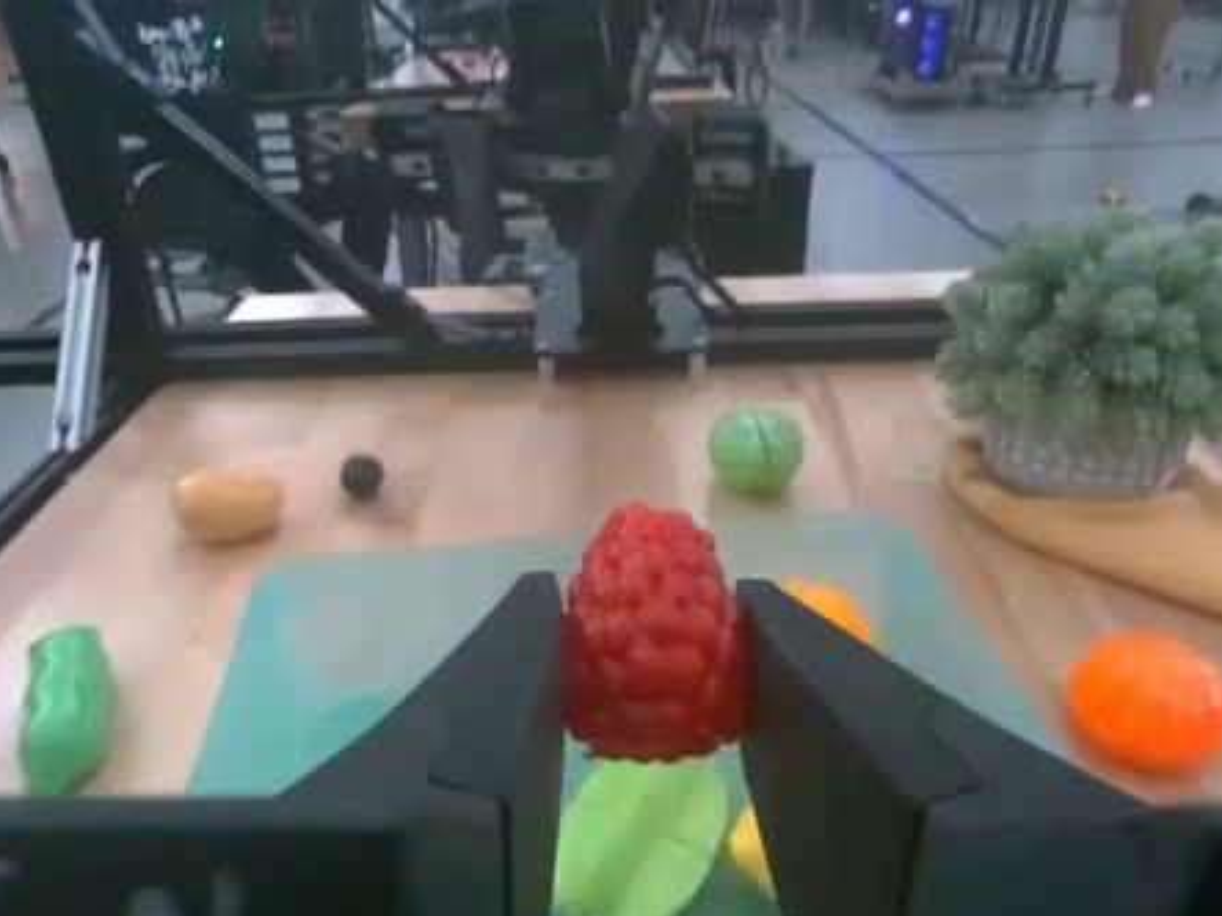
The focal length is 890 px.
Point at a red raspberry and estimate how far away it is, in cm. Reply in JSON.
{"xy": [655, 630], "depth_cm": 9.4}
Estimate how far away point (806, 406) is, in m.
0.591
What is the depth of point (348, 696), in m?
0.377
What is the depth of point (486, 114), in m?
0.413
